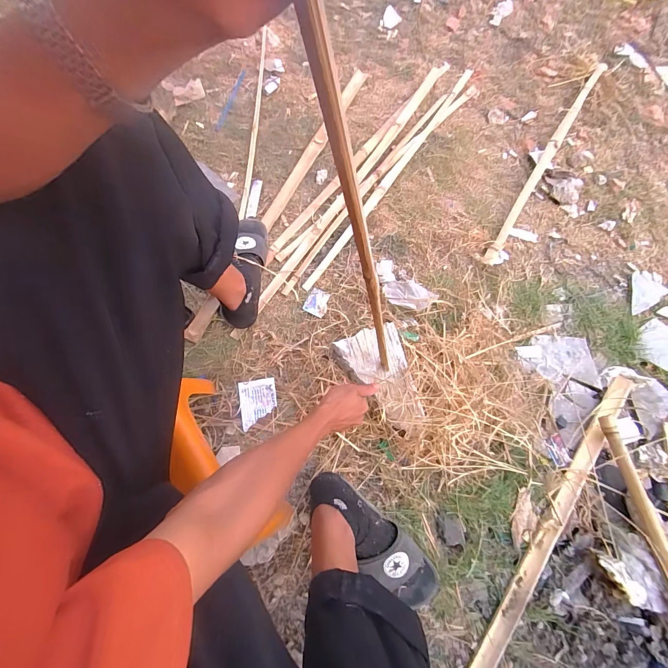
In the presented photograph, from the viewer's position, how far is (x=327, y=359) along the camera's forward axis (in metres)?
0.68

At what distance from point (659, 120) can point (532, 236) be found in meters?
0.58

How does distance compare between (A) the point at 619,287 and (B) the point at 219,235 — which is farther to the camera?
(A) the point at 619,287

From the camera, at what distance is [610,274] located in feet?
2.60

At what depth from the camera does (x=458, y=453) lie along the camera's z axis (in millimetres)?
620

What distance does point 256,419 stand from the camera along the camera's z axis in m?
0.64

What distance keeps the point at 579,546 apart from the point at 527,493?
12.9 cm

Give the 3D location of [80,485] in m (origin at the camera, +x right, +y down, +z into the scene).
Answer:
(-0.202, 0.120, 0.258)

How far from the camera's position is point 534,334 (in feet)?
2.43

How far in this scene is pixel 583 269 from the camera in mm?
795

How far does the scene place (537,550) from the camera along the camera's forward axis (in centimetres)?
59.7

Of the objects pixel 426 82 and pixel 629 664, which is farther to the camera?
pixel 426 82

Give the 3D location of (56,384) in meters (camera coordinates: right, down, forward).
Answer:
(-0.244, 0.045, 0.286)

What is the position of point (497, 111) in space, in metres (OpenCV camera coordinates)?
(0.464, -0.630, 0.924)

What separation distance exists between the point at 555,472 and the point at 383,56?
3.933ft

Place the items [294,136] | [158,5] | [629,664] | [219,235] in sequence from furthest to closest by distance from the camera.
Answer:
[294,136] → [629,664] → [219,235] → [158,5]

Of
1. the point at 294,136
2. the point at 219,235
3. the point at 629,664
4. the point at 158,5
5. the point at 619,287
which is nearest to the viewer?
the point at 158,5

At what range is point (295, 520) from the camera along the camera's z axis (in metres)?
0.60

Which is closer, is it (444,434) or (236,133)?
(444,434)

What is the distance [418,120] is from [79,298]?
0.94 metres

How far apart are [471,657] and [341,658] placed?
396mm

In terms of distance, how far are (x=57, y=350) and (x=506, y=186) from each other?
1004mm

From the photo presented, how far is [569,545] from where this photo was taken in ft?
2.00
